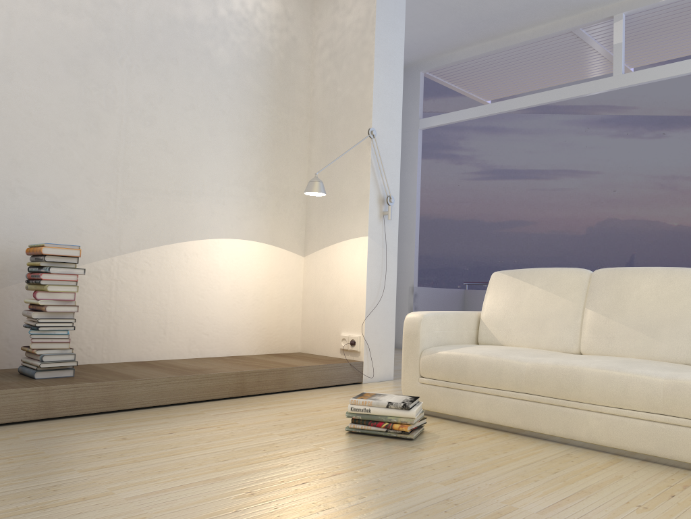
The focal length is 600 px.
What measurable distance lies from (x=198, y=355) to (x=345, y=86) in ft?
7.73

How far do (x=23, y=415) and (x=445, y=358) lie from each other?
2.08 m

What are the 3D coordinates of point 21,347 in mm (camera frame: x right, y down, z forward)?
(-1742, 473, 3216)

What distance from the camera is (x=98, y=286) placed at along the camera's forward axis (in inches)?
147

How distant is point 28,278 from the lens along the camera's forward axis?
3.22m

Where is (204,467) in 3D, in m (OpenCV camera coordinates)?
(-0.51, 0.76, 2.19)

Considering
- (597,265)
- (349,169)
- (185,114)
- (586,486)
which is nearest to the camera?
(586,486)

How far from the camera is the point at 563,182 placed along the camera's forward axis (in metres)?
10.6

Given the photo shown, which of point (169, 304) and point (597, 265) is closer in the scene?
point (169, 304)

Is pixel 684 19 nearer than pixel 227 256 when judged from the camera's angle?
No

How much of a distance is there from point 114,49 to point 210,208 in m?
1.20

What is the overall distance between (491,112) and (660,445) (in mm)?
4954

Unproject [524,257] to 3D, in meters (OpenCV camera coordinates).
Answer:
(3.18, -0.04, 10.61)

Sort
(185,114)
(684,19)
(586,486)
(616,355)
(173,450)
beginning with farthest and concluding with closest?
(684,19) → (185,114) → (616,355) → (173,450) → (586,486)

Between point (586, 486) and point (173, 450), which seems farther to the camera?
point (173, 450)

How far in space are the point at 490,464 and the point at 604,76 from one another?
34.7ft

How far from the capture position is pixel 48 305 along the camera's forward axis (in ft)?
10.1

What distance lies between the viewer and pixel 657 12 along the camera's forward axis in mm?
5823

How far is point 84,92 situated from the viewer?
3681 mm

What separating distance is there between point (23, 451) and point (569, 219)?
9888 mm

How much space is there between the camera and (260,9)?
4.66 metres

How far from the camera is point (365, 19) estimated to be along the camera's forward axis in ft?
15.2

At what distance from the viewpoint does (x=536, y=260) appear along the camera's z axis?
10.6m
